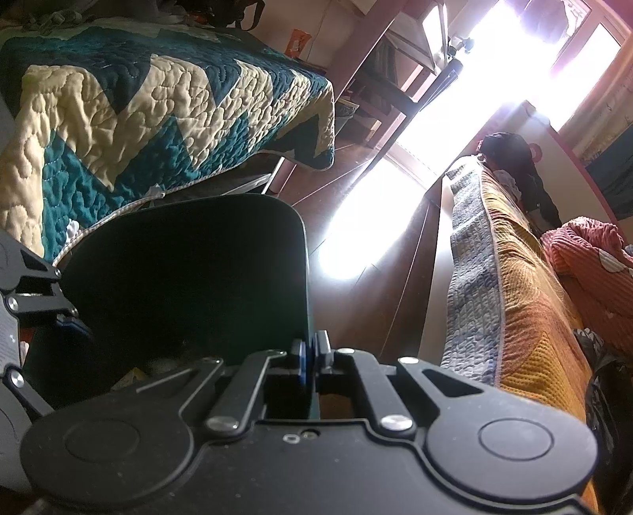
Query: What's nearer the camera in this picture, the spot at pixel [449, 329] or the spot at pixel [175, 158]? Reply in plain English.
Result: The spot at pixel [175, 158] is closer.
Query: depth of the spot at pixel [464, 473]
Reply in plain English.
Result: 0.039 m.
Query: What's the distance from my viewpoint to the spot at pixel [553, 224]? Reply in plain English.
Result: It's roughly 1.063 m from the lens.
